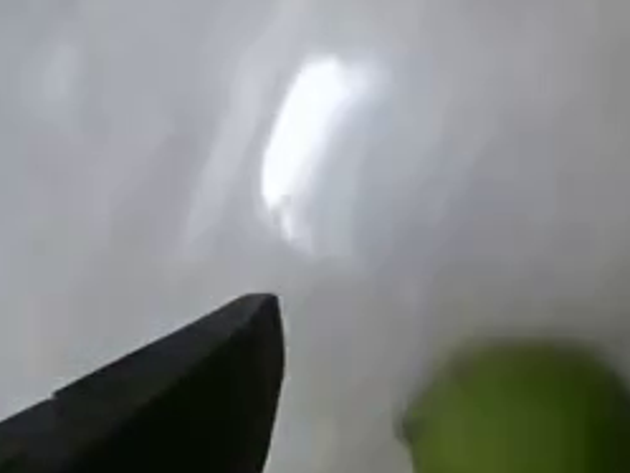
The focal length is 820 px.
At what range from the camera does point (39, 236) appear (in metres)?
0.242

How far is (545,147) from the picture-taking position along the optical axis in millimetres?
219

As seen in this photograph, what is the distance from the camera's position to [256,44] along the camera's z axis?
9.13 inches

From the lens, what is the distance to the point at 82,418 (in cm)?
7.7

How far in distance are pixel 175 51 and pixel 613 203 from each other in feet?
0.420

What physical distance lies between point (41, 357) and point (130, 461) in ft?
0.575

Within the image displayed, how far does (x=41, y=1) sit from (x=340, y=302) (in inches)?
4.61

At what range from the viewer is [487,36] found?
0.726 feet

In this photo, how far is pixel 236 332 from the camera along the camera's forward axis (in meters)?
0.097

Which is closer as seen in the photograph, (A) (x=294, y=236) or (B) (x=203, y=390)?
(B) (x=203, y=390)

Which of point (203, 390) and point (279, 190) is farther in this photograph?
point (279, 190)

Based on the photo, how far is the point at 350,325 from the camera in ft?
0.749

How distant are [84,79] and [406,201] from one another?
0.310ft

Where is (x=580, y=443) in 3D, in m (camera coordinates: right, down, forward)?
(0.060, 0.047, 0.178)

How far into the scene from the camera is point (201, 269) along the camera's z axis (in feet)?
0.770

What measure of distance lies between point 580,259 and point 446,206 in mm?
40

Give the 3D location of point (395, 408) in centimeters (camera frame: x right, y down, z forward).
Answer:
(2.3, 4.7, 22.7)

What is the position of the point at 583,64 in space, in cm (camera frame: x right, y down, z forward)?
(7.4, -4.8, 21.7)

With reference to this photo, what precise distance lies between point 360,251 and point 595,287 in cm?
6.6

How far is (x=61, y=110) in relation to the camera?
0.241 metres

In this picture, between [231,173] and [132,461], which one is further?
[231,173]
